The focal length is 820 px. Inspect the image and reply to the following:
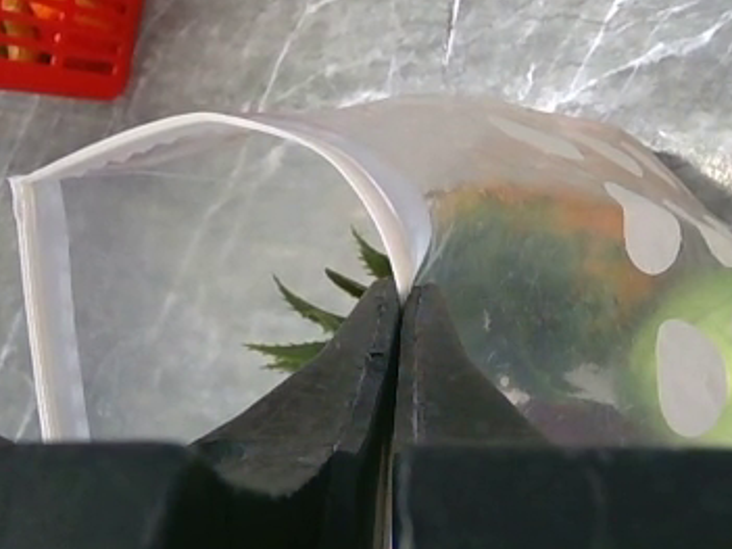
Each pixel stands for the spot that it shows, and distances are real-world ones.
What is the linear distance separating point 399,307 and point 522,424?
5.0 centimetres

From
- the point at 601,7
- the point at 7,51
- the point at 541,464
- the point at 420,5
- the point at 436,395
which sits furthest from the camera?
the point at 7,51

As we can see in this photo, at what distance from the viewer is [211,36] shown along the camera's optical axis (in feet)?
1.822

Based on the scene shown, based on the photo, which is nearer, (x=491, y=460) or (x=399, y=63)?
(x=491, y=460)

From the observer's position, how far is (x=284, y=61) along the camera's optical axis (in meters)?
0.513

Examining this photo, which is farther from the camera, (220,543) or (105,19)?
(105,19)

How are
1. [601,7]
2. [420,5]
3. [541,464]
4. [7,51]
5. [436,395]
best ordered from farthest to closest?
[7,51] → [420,5] → [601,7] → [436,395] → [541,464]

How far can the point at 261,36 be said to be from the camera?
20.75 inches

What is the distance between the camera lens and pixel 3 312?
700 millimetres

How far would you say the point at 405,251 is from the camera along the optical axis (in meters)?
0.145

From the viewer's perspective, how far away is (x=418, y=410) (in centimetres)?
8.9

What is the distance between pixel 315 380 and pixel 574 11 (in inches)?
13.63

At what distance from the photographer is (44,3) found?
529 mm

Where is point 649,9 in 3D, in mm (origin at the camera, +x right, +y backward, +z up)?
(135, -371, 126)

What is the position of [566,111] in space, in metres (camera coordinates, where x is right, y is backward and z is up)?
(0.099, -0.396, 0.081)

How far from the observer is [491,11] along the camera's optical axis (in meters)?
0.424

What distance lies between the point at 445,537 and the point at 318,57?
0.487 m

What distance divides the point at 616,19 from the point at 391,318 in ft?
1.013

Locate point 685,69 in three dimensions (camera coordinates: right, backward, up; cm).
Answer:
(14.7, -36.0, 9.4)

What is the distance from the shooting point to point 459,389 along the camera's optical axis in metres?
0.096

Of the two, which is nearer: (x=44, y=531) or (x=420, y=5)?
(x=44, y=531)

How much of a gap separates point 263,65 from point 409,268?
41.1 cm

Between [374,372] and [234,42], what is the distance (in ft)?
1.569
